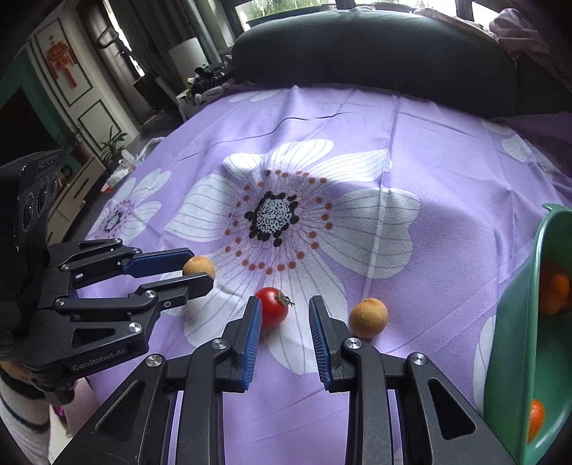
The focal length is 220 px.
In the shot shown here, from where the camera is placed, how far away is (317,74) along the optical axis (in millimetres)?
395

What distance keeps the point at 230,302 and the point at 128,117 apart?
249.3cm

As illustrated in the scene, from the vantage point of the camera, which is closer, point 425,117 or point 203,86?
point 425,117

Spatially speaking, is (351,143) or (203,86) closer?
(351,143)

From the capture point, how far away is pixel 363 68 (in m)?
0.334

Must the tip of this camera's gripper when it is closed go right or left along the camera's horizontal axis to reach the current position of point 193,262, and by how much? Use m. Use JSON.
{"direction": "left", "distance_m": 0.070}

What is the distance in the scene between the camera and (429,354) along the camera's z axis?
0.101 metres

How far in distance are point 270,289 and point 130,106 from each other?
8.330 ft

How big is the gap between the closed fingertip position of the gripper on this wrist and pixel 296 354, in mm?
40

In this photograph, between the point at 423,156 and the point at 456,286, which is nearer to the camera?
the point at 456,286

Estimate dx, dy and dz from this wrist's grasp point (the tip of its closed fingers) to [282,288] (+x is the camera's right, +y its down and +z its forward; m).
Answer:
(-0.002, -0.003, 0.040)

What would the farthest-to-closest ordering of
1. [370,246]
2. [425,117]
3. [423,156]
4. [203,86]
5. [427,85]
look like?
1. [203,86]
2. [427,85]
3. [425,117]
4. [423,156]
5. [370,246]

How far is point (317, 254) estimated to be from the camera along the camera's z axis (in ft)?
0.559

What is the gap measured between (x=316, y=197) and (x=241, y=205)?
0.073 metres

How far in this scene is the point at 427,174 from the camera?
17.3 centimetres

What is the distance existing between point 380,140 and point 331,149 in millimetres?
62

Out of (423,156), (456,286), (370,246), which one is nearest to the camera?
(456,286)

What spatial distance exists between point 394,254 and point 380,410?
0.390 feet

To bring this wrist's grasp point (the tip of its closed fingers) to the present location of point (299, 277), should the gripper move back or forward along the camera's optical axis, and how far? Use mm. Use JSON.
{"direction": "forward", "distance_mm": 40}

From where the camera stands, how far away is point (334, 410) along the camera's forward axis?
106 mm

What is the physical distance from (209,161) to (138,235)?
0.453 ft

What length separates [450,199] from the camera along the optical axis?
0.451 ft

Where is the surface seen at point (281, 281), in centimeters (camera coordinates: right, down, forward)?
(-0.2, 2.8, 17.2)

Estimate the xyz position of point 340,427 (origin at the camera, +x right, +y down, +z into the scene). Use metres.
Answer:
(0.034, 0.110, 0.097)

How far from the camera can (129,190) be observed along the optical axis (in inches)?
13.39

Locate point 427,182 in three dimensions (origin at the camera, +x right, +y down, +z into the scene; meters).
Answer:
(0.124, -0.054, 0.157)

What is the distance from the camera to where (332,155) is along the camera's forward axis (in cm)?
21.3
